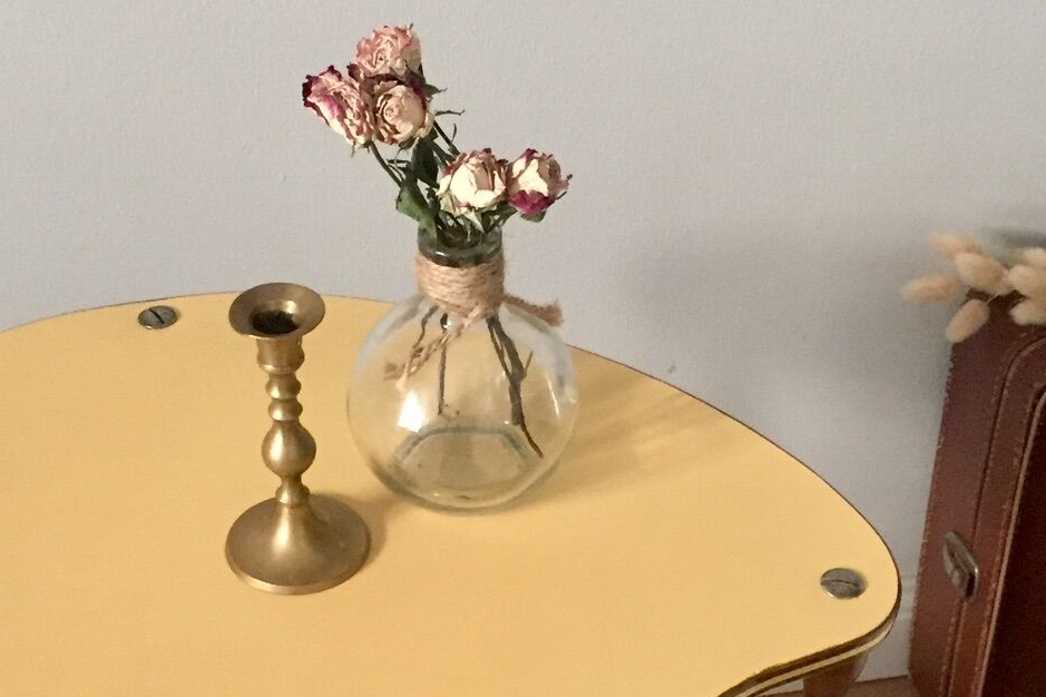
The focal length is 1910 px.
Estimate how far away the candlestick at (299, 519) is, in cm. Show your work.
Opposite edges: (296, 284), (296, 594)
True size ~ 11.8 cm
Apparent size = 594 - 284 = 310 px
Depth = focal length * true size / apparent size = 1910 * 11.8 / 310 = 72.7 cm
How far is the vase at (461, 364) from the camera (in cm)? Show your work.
Opposite edges: (463, 263), (461, 512)
True size ~ 10.0 cm
Apparent size = sqrt((463 - 461)**2 + (512 - 263)**2) = 249 px
Depth = focal length * true size / apparent size = 1910 * 10.0 / 249 = 76.7 cm
